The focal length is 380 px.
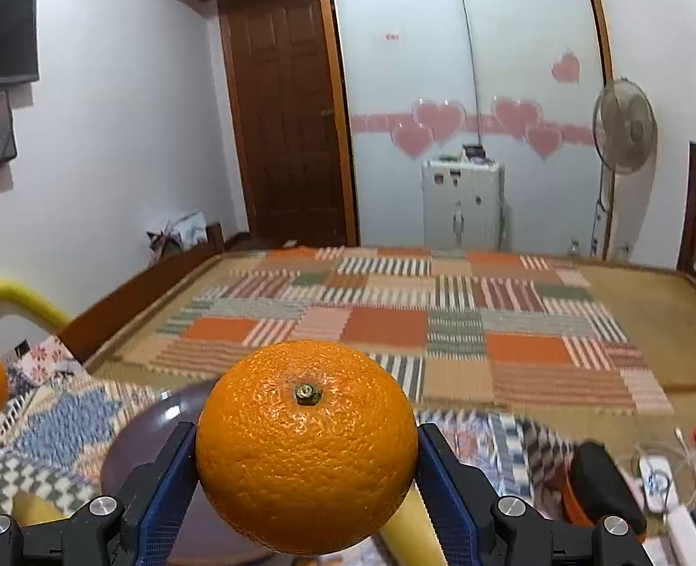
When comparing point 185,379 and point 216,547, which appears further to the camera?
point 185,379

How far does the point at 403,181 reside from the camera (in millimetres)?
2051

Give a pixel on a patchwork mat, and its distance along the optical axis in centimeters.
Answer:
[407,320], 85.4 centimeters

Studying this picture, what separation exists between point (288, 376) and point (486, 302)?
2.954 ft

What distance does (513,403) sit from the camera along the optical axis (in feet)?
1.875

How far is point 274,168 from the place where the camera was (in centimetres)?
274.0

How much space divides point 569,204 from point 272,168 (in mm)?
2019

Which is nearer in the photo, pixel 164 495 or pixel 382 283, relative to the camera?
pixel 164 495

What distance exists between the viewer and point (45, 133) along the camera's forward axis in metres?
1.132

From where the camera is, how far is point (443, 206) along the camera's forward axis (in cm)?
169.4

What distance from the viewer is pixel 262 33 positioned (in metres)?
2.345

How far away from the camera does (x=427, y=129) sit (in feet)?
6.288

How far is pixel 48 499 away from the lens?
8.05 inches

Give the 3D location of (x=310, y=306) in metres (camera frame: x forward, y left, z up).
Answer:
(0.949, 0.092, -0.058)

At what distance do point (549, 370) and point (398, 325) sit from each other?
0.341m

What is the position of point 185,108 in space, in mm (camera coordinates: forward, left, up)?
(2184, 1012, 1184)

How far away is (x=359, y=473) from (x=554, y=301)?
38.84 inches

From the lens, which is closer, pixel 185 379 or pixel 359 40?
pixel 185 379
